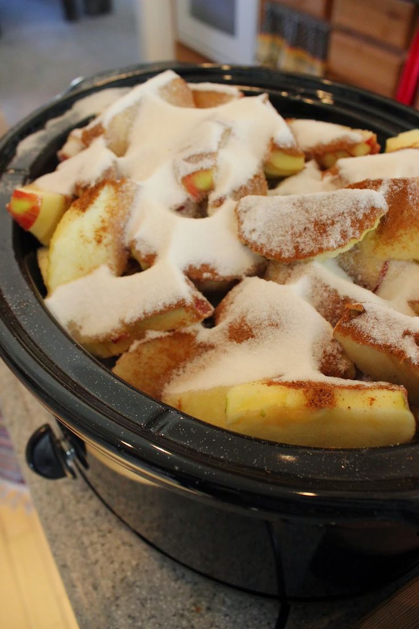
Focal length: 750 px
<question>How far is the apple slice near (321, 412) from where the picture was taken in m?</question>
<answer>Looks like 0.270 m.</answer>
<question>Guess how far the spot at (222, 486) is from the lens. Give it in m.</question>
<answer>Roughly 0.256 m.</answer>
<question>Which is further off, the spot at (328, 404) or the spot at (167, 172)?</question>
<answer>The spot at (167, 172).</answer>
